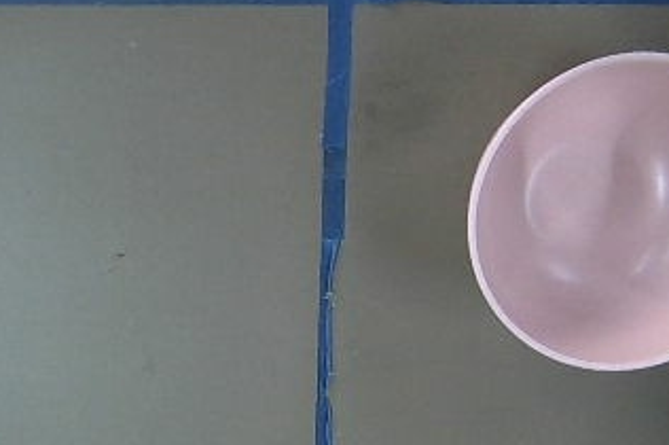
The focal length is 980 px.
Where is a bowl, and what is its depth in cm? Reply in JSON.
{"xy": [629, 210], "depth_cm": 41.2}
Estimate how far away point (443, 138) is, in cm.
41.1
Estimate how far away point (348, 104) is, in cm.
40.7
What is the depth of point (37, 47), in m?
0.400
